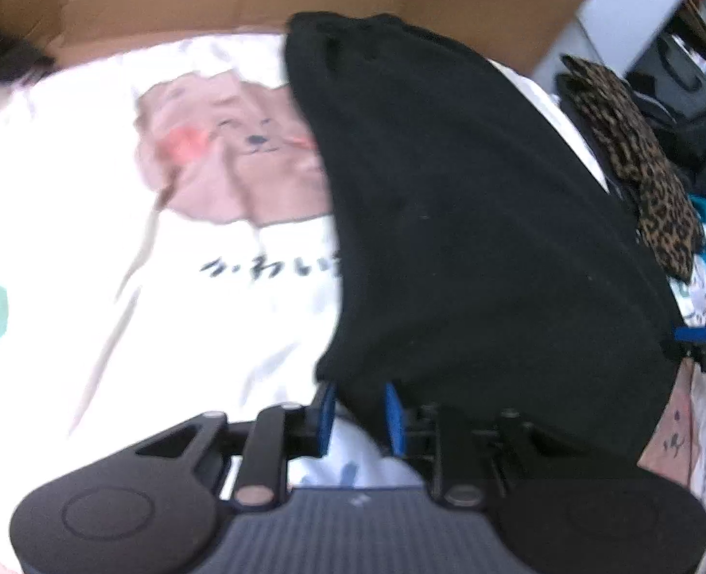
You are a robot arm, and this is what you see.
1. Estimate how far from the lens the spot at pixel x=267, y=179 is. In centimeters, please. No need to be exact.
25
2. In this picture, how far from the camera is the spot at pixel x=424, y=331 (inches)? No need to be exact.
8
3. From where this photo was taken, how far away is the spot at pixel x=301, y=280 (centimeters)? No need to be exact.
21
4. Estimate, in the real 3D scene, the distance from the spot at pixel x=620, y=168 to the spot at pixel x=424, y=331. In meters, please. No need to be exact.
0.37
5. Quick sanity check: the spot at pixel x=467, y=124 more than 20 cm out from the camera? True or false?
true
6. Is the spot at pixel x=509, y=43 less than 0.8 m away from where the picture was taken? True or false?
true
